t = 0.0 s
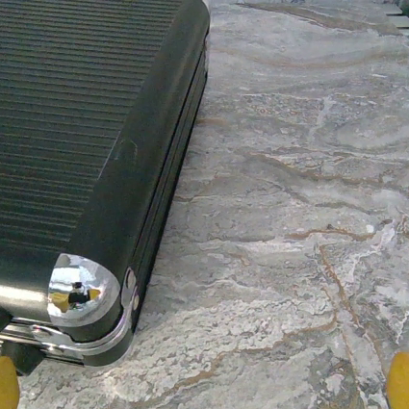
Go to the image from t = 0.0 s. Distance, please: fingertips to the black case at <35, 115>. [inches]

4.4 inches

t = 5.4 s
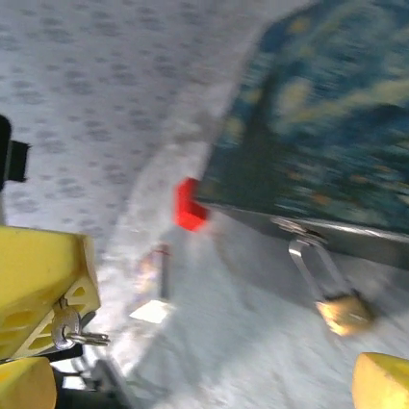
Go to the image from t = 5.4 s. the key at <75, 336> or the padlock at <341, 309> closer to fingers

the key

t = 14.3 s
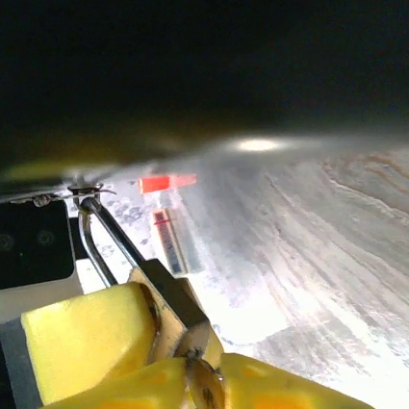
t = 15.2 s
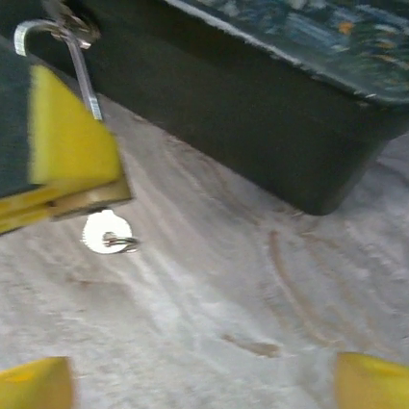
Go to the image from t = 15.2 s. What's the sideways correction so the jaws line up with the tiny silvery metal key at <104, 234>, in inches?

left by 1.7 inches

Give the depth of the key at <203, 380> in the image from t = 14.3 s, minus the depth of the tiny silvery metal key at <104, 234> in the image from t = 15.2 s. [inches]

-3.1 inches

